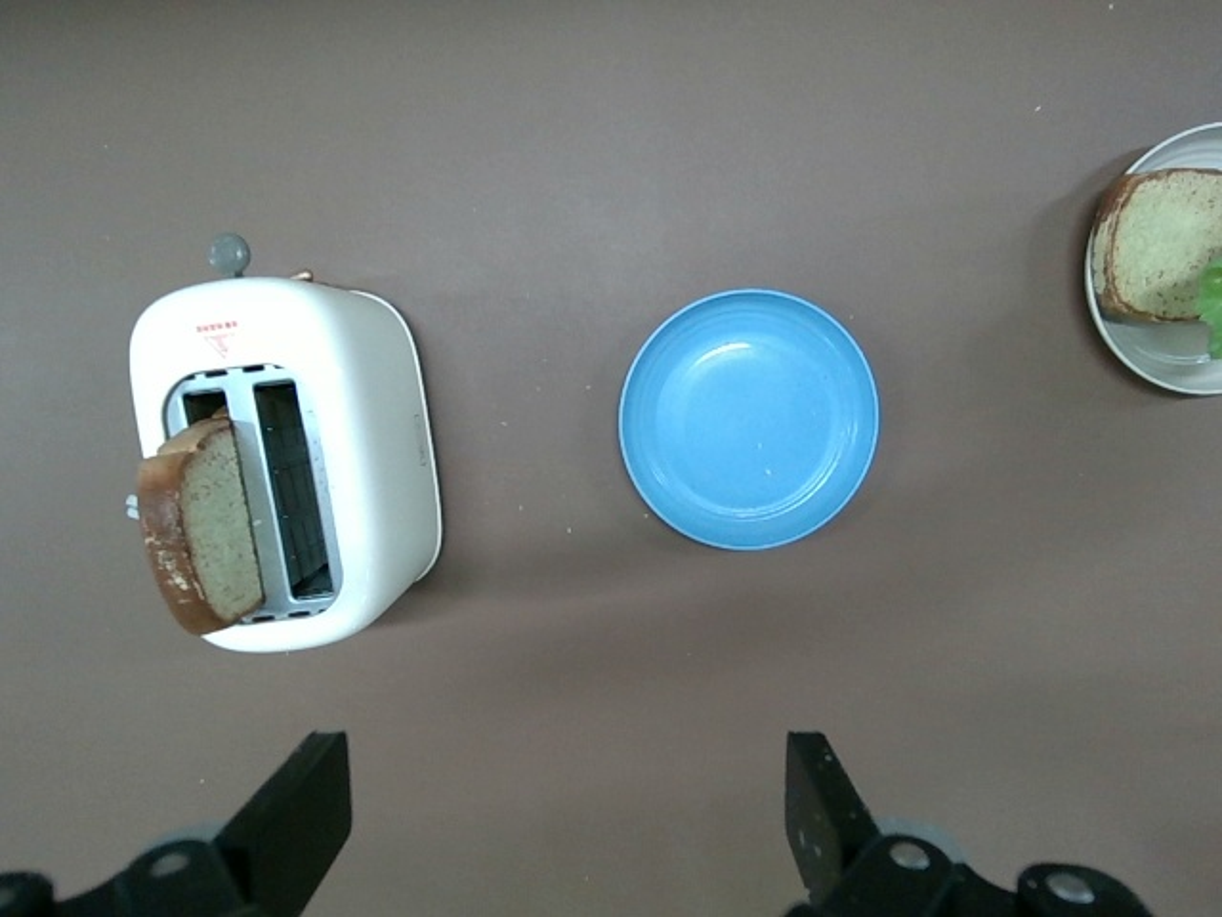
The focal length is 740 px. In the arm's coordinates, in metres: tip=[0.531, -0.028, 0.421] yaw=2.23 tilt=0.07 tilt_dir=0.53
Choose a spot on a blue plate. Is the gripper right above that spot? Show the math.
Blue plate: at (749, 405)
Going straight down, the gripper lands at: (609, 457)
Gap right in the image ≈ 0.110 m
Gap up in the image ≈ 0.040 m
Image right, in the arm's axes = (cos(yaw), sin(yaw)) = (cos(2.23), sin(2.23)) = (-0.612, 0.790)
Image up, in the arm's axes = (-sin(yaw), cos(yaw)) = (-0.790, -0.612)
Move = gap right × image right + gap up × image up = 0.110 × (-0.612, 0.790) + 0.040 × (-0.790, -0.612) = (-0.099, 0.062) m
Target = tip + move = (0.531, -0.028) + (-0.099, 0.062) = (0.432, 0.034) m
Distance to move = √((-0.099)² + 0.062²) = 0.117 m
Lined up (within 0.02 m)? 0.117 ≥ 0.02, so no
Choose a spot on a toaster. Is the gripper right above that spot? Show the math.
Toaster: at (312, 363)
Going straight down, the gripper lands at: (609, 457)
Gap right in the image ≈ -0.165 m
Gap up in the image ≈ 0.081 m
Image right, in the arm's axes = (cos(yaw), sin(yaw)) = (cos(2.23), sin(2.23)) = (-0.612, 0.790)
Image up, in the arm's axes = (-sin(yaw), cos(yaw)) = (-0.790, -0.612)
Move = gap right × image right + gap up × image up = -0.165 × (-0.612, 0.790) + 0.081 × (-0.790, -0.612) = (0.037, -0.180) m
Target = tip + move = (0.531, -0.028) + (0.037, -0.180) = (0.568, -0.208) m
Distance to move = √(0.037² + (-0.180)²) = 0.184 m
Lined up (within 0.02 m)? 0.184 ≥ 0.02, so no
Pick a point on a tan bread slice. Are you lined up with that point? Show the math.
Tan bread slice: at (188, 488)
Going straight down, the gripper lands at: (609, 457)
Gap right in the image ≈ -0.207 m
Gap up in the image ≈ 0.022 m (measured parallel to the ground, though from here the point appears below the landing spot)
Image right, in the arm's axes = (cos(yaw), sin(yaw)) = (cos(2.23), sin(2.23)) = (-0.612, 0.790)
Image up, in the arm's axes = (-sin(yaw), cos(yaw)) = (-0.790, -0.612)
Move = gap right × image right + gap up × image up = -0.207 × (-0.612, 0.790) + 0.022 × (-0.790, -0.612) = (0.109, -0.177) m
Target = tip + move = (0.531, -0.028) + (0.109, -0.177) = (0.640, -0.205) m
Distance to move = √(0.109² + (-0.177)²) = 0.208 m
Lined up (within 0.02 m)? 0.208 ≥ 0.02, so no
